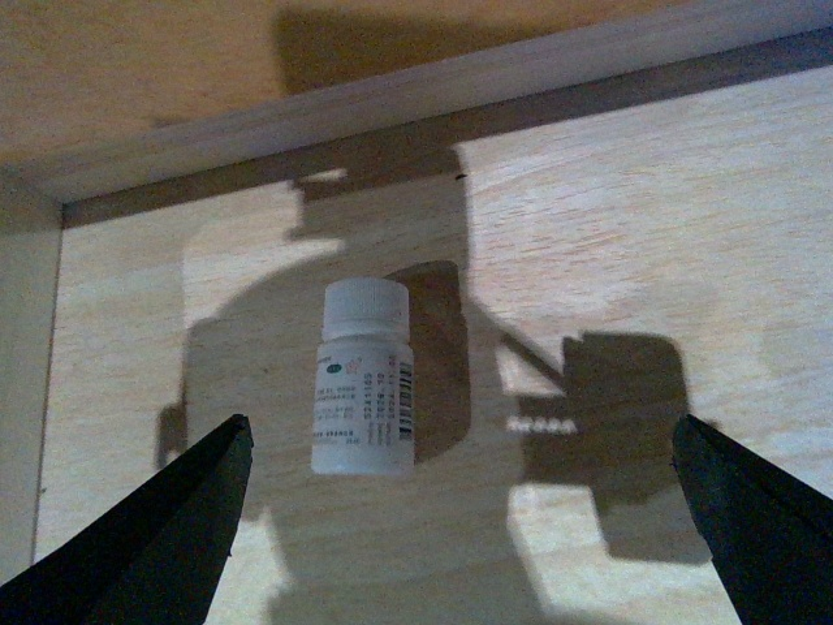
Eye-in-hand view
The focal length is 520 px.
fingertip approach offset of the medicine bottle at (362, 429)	3.5 cm
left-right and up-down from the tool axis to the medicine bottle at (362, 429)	2.3 cm left and 3.0 cm down
